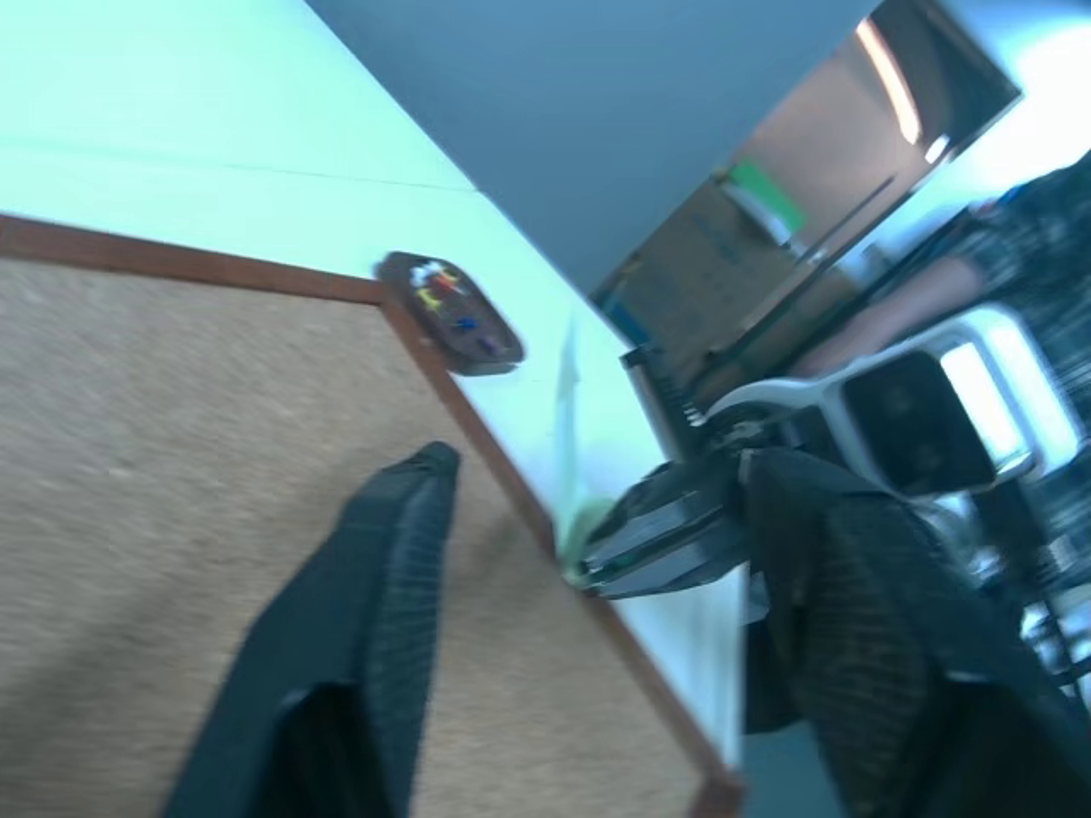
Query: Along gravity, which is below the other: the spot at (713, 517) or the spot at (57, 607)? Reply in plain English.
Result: It's the spot at (57, 607).
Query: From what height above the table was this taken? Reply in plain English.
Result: The camera is at 0.154 m.
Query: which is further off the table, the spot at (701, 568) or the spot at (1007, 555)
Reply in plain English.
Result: It's the spot at (1007, 555).
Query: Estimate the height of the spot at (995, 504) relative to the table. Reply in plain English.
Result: Its height is 0.157 m.
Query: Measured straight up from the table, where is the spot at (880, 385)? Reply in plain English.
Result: Its height is 0.155 m.
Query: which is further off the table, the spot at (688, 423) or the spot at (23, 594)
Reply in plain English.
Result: It's the spot at (688, 423).
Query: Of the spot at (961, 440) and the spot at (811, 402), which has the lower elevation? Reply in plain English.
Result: The spot at (811, 402) is lower.
